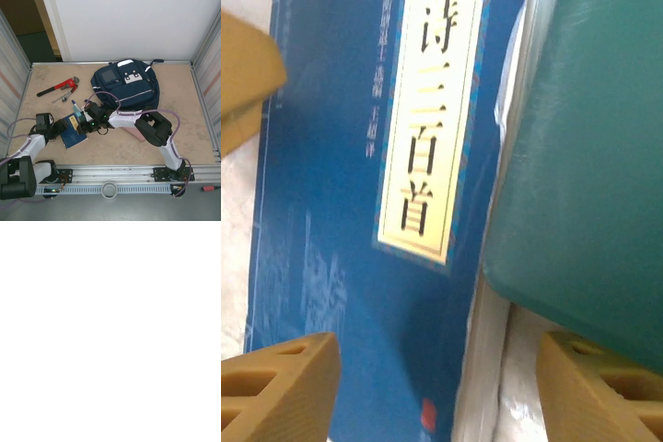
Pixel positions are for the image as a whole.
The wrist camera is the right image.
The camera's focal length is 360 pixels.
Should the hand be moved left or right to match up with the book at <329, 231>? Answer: Left.
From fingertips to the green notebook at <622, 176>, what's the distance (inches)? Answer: Approx. 2.4 inches.
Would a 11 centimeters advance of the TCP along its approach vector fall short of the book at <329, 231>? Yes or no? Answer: No.
